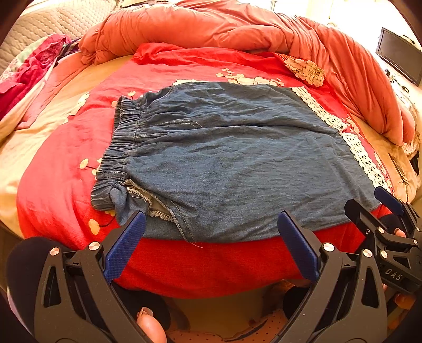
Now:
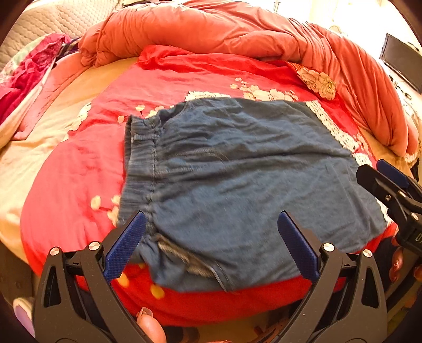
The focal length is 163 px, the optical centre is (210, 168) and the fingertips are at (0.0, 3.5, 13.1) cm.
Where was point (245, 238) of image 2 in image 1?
[209, 187]
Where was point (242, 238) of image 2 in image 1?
[205, 186]
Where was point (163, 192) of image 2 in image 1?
[139, 149]
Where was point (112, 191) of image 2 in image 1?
[99, 154]
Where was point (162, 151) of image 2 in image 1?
[144, 121]
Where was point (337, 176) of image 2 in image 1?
[319, 147]
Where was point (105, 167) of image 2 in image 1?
[96, 138]
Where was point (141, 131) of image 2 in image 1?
[129, 108]
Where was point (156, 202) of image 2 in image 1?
[132, 156]
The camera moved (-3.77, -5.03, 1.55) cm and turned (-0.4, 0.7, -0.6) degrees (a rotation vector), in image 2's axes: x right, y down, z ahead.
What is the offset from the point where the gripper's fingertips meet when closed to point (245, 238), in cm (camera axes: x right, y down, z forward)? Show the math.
Match in image 1: (209, 187)
Lens distortion: too large to triangulate
Depth ≈ 14.4 cm
Right of the camera ≈ 3.4 cm
Down from the camera ≈ 6.8 cm
From the fingertips = (right, down, depth) - fingertips = (3.4, 6.8, 14.4) - (0.0, 3.5, 13.1) = (3.4, 3.3, 1.3) cm
Between the fingers? no
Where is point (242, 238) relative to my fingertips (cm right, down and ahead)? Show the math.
Match in image 1: (205, 186)
Lens distortion: too large to triangulate
Depth ≈ 14.4 cm
Right of the camera ≈ 3.1 cm
Down from the camera ≈ 6.8 cm
From the fingertips = (right, down, depth) - fingertips = (3.1, 6.8, 14.4) - (0.0, 3.5, 13.1) = (3.1, 3.3, 1.3) cm
Between the fingers? no
